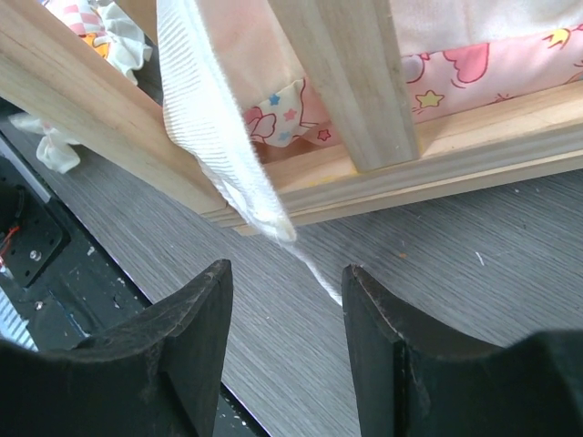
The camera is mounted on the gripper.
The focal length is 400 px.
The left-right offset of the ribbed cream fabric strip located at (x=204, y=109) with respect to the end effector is 2.1 cm left.
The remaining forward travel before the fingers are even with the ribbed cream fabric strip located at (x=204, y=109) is 1.1 cm.
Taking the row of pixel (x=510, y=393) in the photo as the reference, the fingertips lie above it.
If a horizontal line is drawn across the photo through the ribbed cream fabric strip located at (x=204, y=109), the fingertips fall below it.
